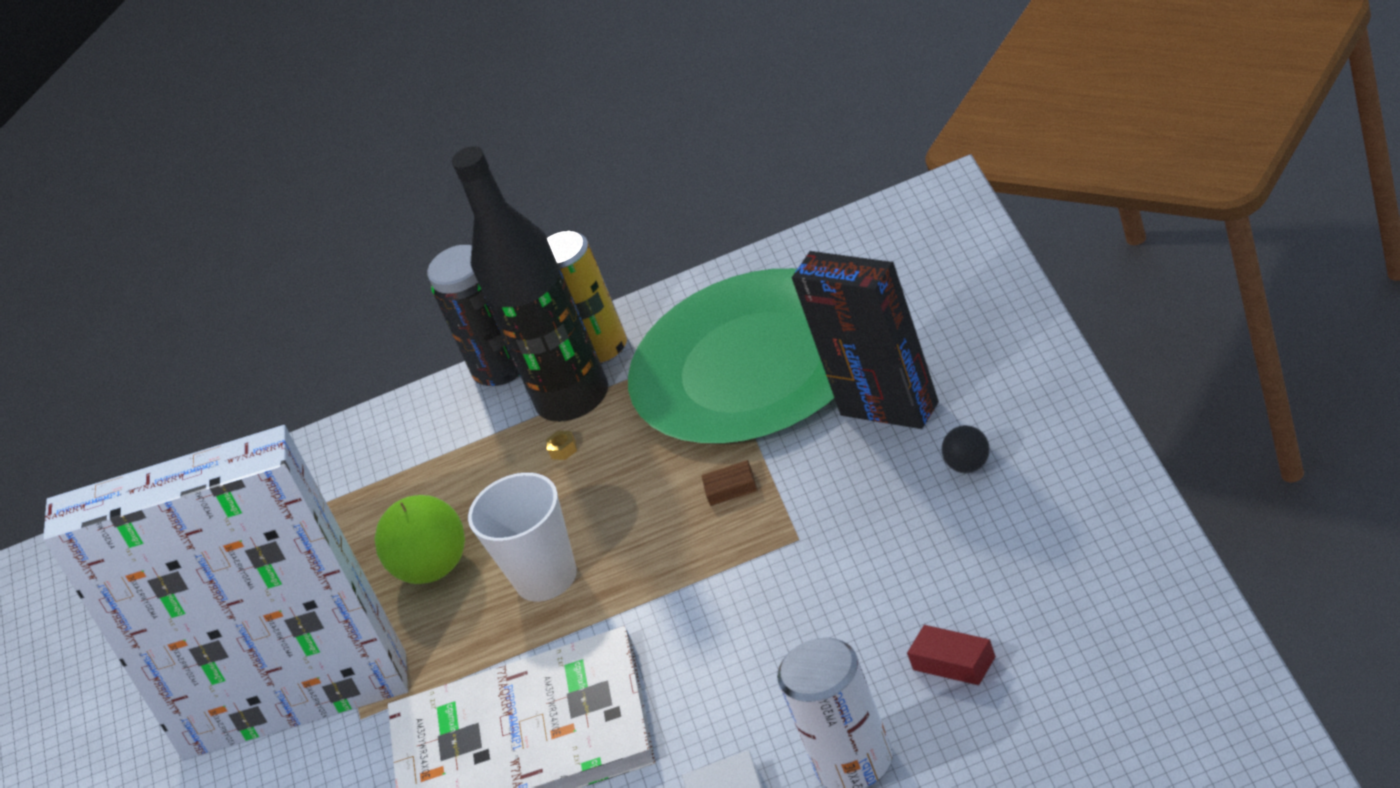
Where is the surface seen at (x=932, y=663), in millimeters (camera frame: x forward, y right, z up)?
(2387, 193, -223)

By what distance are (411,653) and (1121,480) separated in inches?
25.76

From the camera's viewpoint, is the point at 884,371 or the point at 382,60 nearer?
the point at 884,371

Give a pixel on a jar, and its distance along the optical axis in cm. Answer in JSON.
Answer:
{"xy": [470, 317], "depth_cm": 277.9}

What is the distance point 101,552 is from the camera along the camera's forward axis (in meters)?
2.417

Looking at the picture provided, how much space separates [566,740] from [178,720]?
1.204 ft

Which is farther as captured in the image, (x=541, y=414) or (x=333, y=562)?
(x=541, y=414)

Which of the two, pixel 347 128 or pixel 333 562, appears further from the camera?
pixel 347 128

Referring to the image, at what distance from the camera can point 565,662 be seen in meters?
2.509

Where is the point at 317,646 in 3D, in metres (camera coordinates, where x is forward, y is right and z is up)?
(2.516, -0.334, -0.221)

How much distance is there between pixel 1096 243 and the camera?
4.027 meters

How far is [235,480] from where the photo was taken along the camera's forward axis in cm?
238.4

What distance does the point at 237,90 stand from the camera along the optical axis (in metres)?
4.983

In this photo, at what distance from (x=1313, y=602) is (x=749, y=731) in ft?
4.043

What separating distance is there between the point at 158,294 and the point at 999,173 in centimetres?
168.2

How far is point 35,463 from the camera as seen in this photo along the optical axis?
14.336 ft

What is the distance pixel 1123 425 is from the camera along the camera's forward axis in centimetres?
255.0

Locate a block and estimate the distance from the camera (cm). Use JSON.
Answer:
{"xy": [951, 654], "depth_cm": 237.9}

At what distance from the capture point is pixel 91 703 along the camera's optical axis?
2679 millimetres
